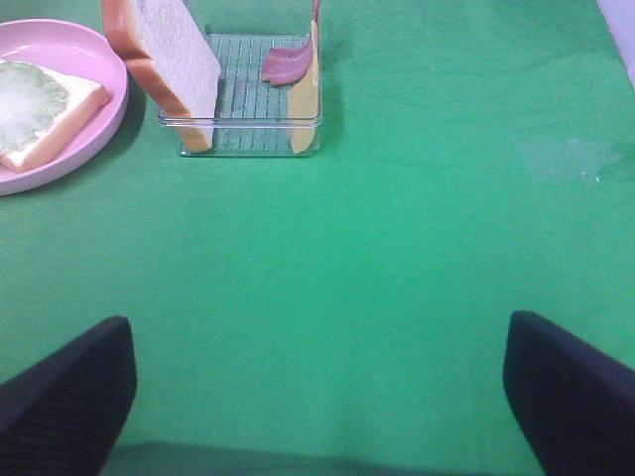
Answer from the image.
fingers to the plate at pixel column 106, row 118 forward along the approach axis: 13.6 in
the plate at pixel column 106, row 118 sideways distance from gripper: left 7.0 in
